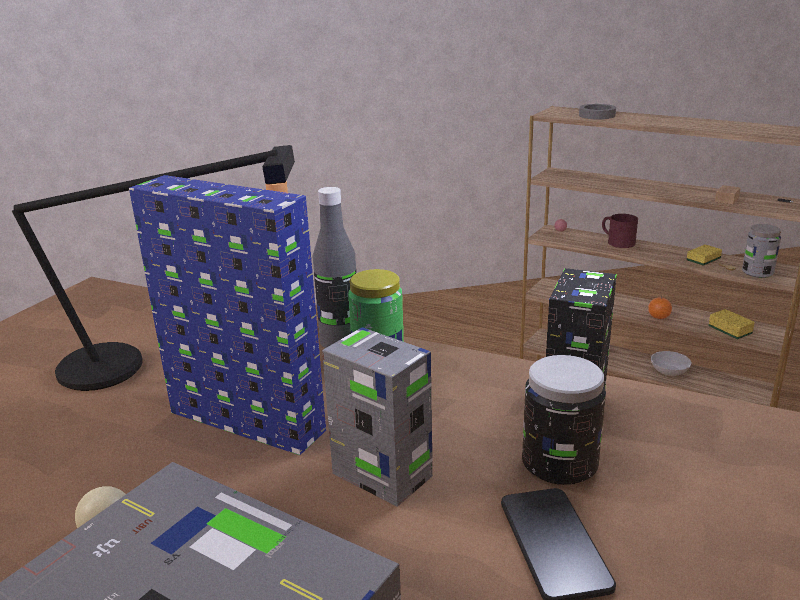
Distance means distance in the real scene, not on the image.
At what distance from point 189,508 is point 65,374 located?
411 mm

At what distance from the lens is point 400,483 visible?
0.781 meters

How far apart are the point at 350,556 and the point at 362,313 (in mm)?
401

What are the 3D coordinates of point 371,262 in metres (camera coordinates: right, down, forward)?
(-0.125, -0.165, 3.329)

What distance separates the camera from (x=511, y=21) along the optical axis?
3.029 meters

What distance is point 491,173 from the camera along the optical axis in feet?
10.758

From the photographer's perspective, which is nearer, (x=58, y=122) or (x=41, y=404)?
(x=41, y=404)

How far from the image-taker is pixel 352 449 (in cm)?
80.2

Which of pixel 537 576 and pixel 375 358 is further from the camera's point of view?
pixel 375 358

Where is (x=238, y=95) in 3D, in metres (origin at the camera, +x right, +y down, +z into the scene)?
(-0.622, -0.788, 2.919)

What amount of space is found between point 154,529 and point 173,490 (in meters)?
0.054

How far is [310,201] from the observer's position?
3155mm

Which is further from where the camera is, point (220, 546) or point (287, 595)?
point (220, 546)

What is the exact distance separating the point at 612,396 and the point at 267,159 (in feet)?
1.718

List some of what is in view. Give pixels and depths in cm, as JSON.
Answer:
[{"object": "box", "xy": [379, 413], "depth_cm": 75.2}]

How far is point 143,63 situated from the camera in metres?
2.800

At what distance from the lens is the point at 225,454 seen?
2.888 ft

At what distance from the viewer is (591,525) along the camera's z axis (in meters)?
0.756
